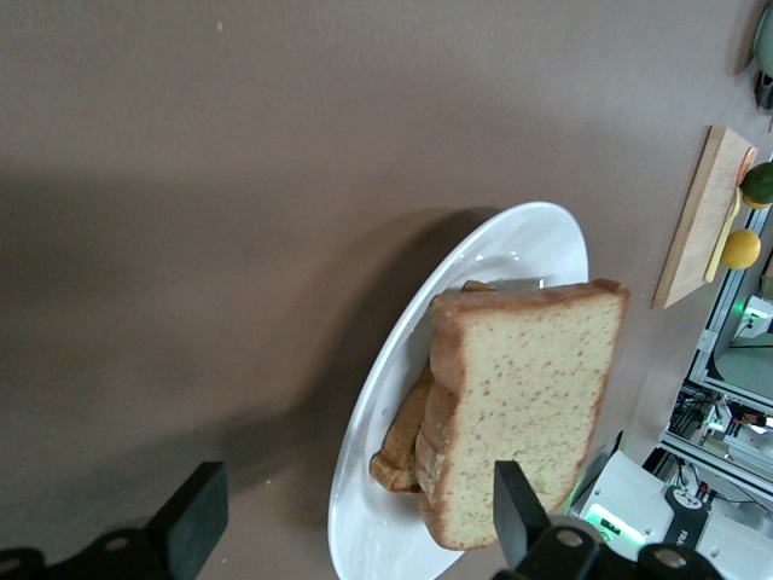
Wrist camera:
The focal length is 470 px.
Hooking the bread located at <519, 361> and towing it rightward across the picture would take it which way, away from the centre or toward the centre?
away from the centre
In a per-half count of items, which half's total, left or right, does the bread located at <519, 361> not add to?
left
